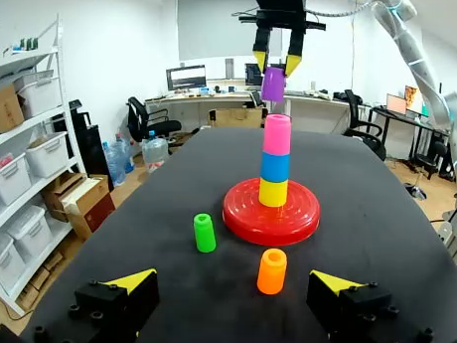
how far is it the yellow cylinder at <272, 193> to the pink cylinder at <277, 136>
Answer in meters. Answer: approx. 0.092 m
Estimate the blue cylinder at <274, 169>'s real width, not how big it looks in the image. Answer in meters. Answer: approx. 0.040 m
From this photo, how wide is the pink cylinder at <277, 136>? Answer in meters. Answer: approx. 0.038 m
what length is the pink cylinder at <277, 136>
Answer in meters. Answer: approx. 0.060 m
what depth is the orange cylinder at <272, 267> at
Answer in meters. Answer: approx. 0.211 m
